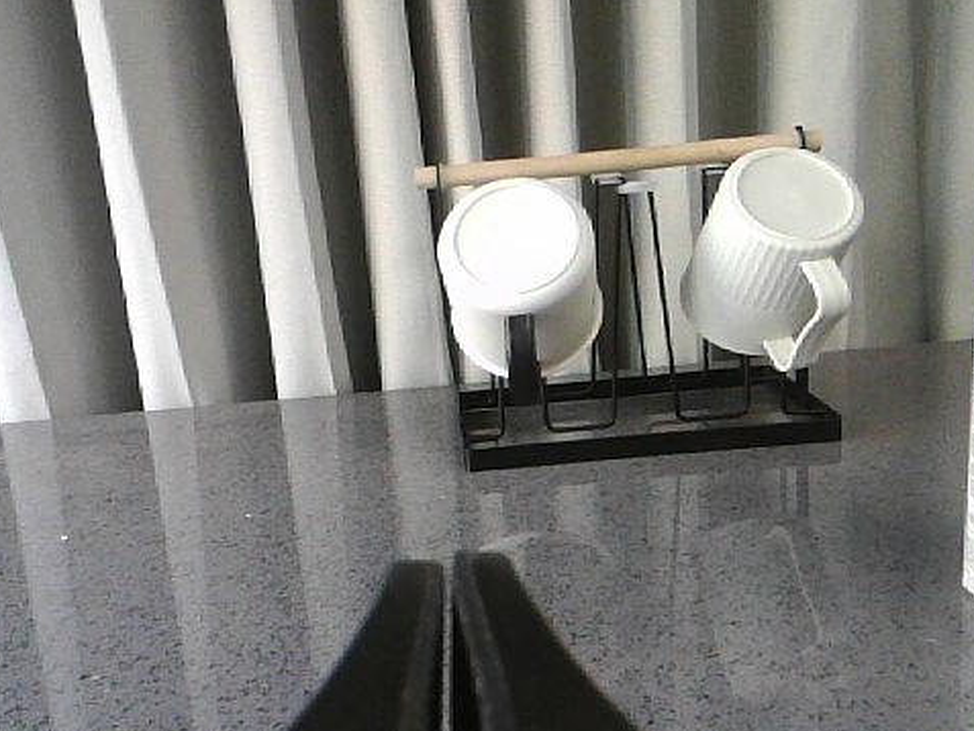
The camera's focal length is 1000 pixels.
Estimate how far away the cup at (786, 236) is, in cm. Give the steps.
Real size ~ 11.8 cm
Edges: (741, 353), (818, 157)
Size in the image = sqrt((818 - 741)**2 + (353 - 157)**2) = 211 px
Distance from the camera = focal length * real size / size in the image = 1000 * 11.8 / 211 = 55.9 cm
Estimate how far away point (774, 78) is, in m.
0.749
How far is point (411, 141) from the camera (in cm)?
73.0
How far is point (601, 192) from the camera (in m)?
0.705
